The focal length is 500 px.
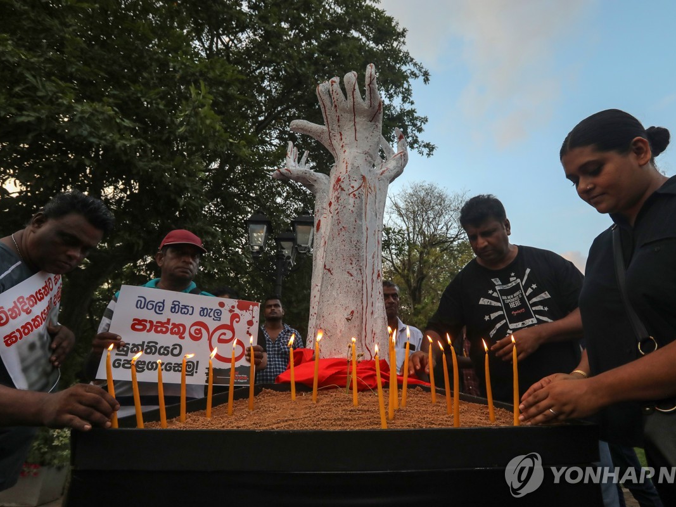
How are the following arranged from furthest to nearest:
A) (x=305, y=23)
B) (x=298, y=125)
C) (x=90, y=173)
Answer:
1. (x=305, y=23)
2. (x=90, y=173)
3. (x=298, y=125)

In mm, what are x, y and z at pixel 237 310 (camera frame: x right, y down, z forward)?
(-585, 337, 2969)

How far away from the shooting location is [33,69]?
289 inches

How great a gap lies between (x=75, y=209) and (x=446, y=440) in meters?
1.96

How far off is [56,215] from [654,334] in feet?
8.14

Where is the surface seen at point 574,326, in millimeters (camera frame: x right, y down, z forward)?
(1266, 389, 2650)

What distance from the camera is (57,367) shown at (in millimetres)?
2507

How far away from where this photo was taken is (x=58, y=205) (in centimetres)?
237

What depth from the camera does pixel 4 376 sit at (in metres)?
2.15

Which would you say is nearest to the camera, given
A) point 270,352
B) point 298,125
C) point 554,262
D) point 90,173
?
point 554,262

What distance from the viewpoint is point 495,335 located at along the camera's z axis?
297 centimetres

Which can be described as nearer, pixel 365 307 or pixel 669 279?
pixel 669 279

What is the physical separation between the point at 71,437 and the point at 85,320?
13.1 metres

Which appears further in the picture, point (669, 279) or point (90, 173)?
point (90, 173)

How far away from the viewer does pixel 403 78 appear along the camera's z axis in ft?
49.3

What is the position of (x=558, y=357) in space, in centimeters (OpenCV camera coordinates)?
(125, 59, 280)

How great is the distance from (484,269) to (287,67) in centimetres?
1076

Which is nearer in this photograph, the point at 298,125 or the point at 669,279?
the point at 669,279

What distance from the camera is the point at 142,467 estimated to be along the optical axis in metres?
1.42

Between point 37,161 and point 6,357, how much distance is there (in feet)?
22.0

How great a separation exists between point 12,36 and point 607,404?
9337 millimetres

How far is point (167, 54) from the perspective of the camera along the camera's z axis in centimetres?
933

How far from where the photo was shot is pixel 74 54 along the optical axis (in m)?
8.09
